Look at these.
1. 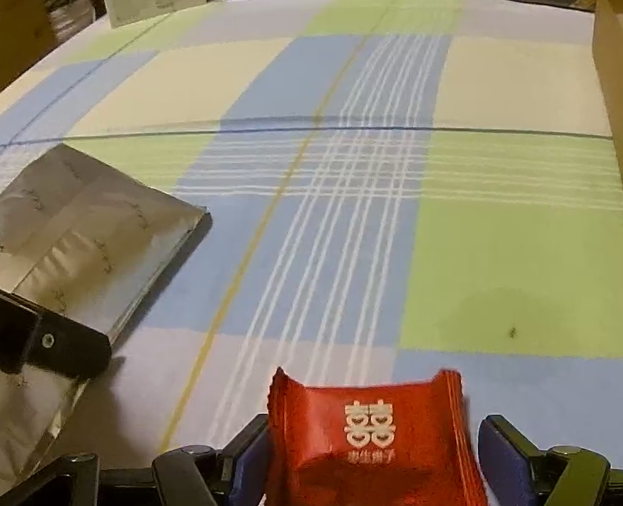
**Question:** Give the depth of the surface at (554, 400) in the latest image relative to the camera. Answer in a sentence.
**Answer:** Measured from the camera, the surface at (554, 400) in the latest image is 16.4 cm away.

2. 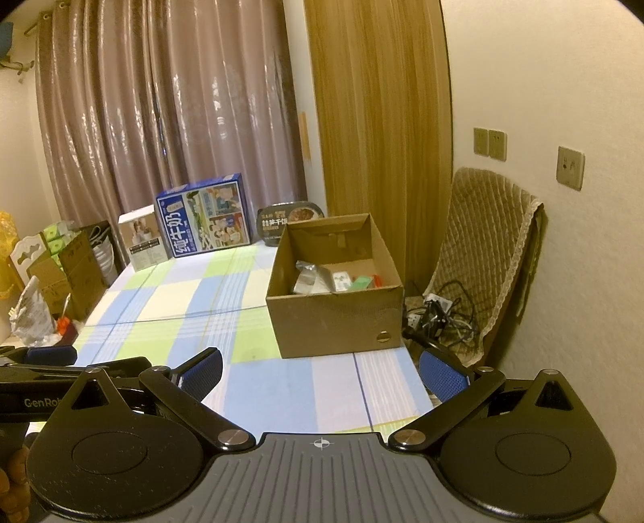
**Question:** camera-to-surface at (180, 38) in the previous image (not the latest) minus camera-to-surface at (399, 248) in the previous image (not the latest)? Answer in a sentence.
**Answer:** The surface at (180, 38) in the previous image (not the latest) is farther from the camera than the surface at (399, 248) in the previous image (not the latest) by 29.9 cm.

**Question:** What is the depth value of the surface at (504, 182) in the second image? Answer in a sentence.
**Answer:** The estimated depth of the surface at (504, 182) in the second image from the camera is 70.2 cm.

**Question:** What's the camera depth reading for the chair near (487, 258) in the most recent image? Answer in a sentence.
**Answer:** The depth of the chair near (487, 258) in the most recent image is 81.3 cm.

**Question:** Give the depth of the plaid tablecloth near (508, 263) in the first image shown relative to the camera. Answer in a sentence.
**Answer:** The plaid tablecloth near (508, 263) in the first image shown sits 21.9 cm from the camera.

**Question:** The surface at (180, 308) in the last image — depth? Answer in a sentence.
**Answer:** Seen from the camera, the surface at (180, 308) in the last image lies at a depth of 70.0 cm.

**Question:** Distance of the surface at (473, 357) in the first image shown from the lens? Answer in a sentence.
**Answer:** The surface at (473, 357) in the first image shown is at a depth of 18.5 cm.

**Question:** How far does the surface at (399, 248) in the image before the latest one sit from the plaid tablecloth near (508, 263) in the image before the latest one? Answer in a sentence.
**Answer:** Between the plaid tablecloth near (508, 263) in the image before the latest one and the surface at (399, 248) in the image before the latest one, the distance is 4.9 cm.

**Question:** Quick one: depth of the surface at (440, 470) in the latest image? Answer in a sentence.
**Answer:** Looking through the camera, the surface at (440, 470) in the latest image is about 4.7 cm away.

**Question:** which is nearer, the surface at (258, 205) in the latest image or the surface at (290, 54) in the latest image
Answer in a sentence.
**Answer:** Out of the surface at (258, 205) in the latest image and the surface at (290, 54) in the latest image, closest to the camera is the surface at (290, 54) in the latest image.

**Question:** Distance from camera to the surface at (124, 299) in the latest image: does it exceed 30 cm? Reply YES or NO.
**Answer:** YES

